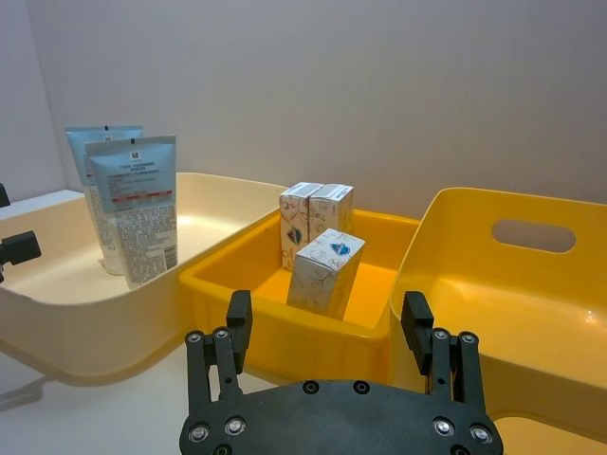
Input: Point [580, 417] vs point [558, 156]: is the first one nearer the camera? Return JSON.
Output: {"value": true}
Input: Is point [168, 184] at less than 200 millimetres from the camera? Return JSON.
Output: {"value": false}
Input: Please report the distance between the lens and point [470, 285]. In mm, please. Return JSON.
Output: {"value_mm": 436}
